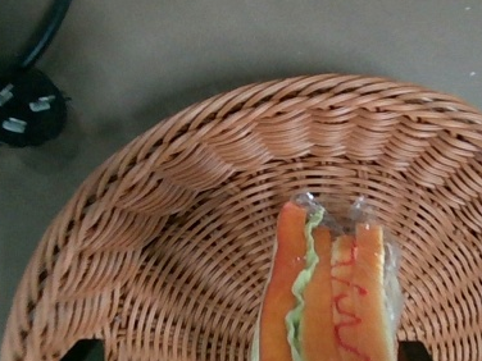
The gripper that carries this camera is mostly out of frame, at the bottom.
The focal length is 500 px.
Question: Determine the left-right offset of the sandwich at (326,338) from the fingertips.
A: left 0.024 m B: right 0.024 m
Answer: B

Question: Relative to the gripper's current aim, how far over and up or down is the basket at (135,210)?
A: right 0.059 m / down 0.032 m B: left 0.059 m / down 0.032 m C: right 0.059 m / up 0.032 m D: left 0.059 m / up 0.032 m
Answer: D

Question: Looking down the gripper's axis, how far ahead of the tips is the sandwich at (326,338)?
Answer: 0.010 m

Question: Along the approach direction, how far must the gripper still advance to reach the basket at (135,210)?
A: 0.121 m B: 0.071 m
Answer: B

